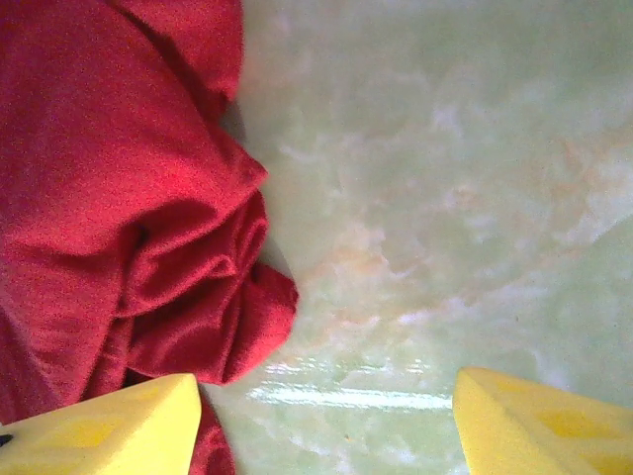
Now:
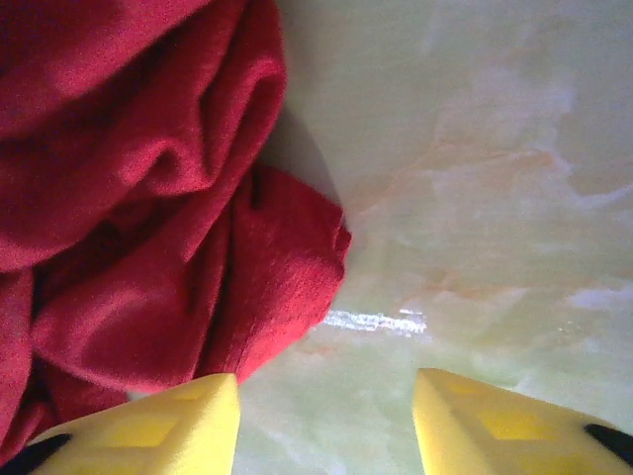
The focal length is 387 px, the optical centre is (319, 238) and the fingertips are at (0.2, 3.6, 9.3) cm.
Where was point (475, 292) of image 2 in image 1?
[358, 320]
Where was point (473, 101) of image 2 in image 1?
[348, 234]
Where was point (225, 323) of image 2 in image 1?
[240, 339]
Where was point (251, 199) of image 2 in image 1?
[252, 279]
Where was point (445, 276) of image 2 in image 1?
[344, 313]
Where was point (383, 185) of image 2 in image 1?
[313, 270]
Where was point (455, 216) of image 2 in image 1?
[346, 284]
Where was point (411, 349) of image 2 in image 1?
[332, 354]
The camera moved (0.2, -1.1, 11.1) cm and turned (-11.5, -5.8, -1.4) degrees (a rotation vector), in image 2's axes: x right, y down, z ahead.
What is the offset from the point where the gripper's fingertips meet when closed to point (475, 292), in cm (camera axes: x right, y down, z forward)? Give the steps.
Match in image 1: (358, 320)
Lens distortion: small
Corrected for the turn = (358, 320) rotated by (11.5, 5.8, 1.4) degrees = (396, 243)
Disparity in x = 396 - 475 = -79 px
Pixels from centre = 396 - 319 = 77 px
Depth = (focal length * move right - pixels from centre * move ahead) / disparity = (387 * 0.2 - 77 * 11.1) / (-79) = (77.4 - 854.7) / (-79) = -777.3 / (-79) = 9.8 cm
Right of the camera = (x - centre x) * depth / focal length = (475 - 319) * 9.8 / 387 = 4.0 cm
Down from the camera = (y - centre y) * depth / focal length = (292 - 238) * 9.8 / 387 = 1.4 cm
Offset = (right, down, depth) - fingertips = (4.0, 1.4, 9.8) - (0.2, 3.6, 9.3) = (3.8, -2.2, 0.5) cm
Between the fingers? maybe
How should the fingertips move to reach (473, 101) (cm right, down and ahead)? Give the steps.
Match in image 1: (348, 234)
Lens distortion: small
Corrected for the turn = (348, 234) rotated by (11.5, 5.8, 1.4) degrees = (390, 156)
Disparity in x = 390 - 473 = -83 px
Pixels from centre = 390 - 319 = 71 px
Depth = (focal length * move right - pixels from centre * move ahead) / disparity = (387 * 0.2 - 71 * 11.1) / (-83) = (77.4 - 788.1) / (-83) = -710.7 / (-83) = 8.6 cm
Right of the camera = (x - centre x) * depth / focal length = (473 - 319) * 8.6 / 387 = 3.4 cm
Down from the camera = (y - centre y) * depth / focal length = (101 - 238) * 8.6 / 387 = -3.0 cm
Offset = (right, down, depth) - fingertips = (3.4, -3.0, 8.6) - (0.2, 3.6, 9.3) = (3.2, -6.6, -0.7) cm
Between the fingers? no
